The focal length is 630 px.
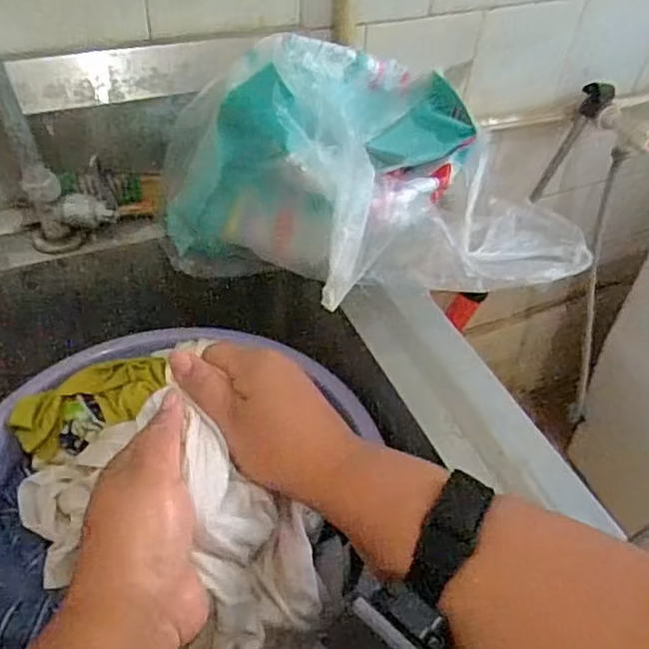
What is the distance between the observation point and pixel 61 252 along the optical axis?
0.561m

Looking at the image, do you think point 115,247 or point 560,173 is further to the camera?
point 560,173

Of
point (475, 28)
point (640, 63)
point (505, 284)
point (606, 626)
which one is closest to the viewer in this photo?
point (606, 626)

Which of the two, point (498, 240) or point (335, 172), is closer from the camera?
point (335, 172)

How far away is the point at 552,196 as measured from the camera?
3.237ft

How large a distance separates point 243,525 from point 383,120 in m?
0.354

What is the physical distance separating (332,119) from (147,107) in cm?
23.3

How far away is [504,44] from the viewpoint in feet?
2.465

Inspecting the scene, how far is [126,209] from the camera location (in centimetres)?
59.5

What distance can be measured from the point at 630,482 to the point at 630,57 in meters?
0.688

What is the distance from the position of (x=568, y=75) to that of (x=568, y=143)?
8.9 cm

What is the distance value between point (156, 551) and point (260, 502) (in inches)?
3.30

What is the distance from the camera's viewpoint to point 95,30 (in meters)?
0.555

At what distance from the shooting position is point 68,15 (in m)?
0.539

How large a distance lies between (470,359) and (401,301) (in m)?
0.078

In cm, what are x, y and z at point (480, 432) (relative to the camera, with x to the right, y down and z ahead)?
(11.0, 7.6, 44.4)

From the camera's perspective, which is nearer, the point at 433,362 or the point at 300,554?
the point at 300,554

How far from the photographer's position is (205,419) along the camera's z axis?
354 mm

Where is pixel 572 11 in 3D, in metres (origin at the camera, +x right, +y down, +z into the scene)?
(0.299, -0.377, 0.758)

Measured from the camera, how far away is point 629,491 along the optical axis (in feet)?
3.613

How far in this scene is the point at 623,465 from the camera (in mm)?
1097

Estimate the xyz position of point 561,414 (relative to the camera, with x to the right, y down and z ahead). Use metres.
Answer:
(0.506, 0.193, 1.344)

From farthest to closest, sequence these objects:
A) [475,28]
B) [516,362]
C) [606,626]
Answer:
[516,362]
[475,28]
[606,626]
